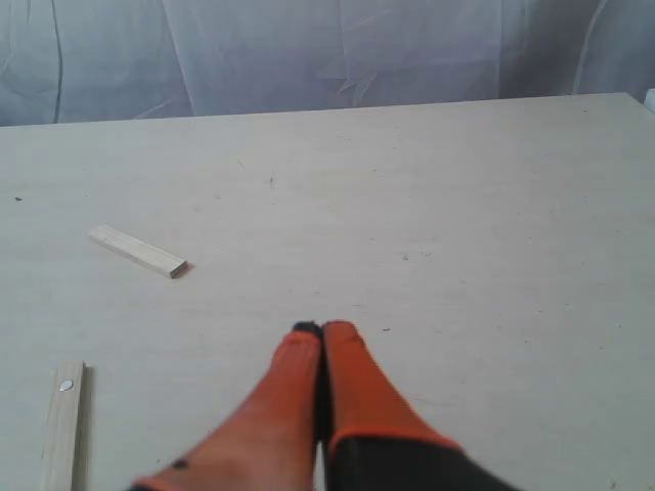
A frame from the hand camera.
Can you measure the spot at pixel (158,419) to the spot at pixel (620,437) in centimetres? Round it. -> 26 centimetres
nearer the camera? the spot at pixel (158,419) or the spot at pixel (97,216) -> the spot at pixel (158,419)
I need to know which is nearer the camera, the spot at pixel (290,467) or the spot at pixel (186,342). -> the spot at pixel (290,467)
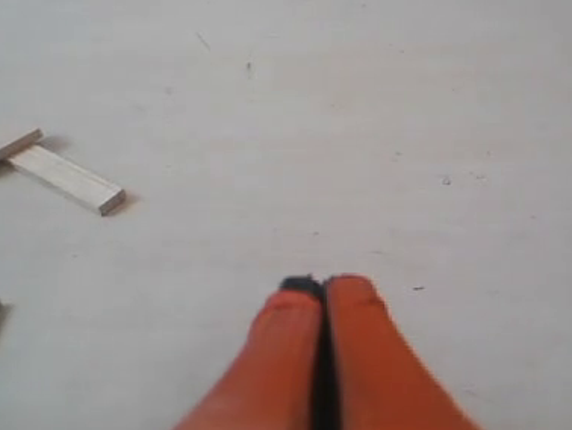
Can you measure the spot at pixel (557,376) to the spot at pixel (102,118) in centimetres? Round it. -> 32 centimetres
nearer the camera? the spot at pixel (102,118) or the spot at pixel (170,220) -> the spot at pixel (170,220)
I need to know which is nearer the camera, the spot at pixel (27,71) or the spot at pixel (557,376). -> the spot at pixel (557,376)
